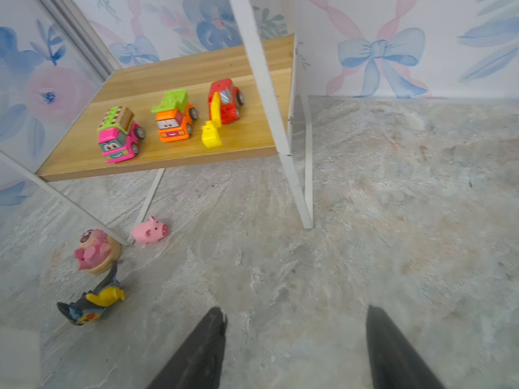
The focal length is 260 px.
The left/right displacement of the pink pig near (151,231) relative to the tool tip is 8 in to the left.
The picture puts the pink pig near (151,231) at a depth of 15 in.
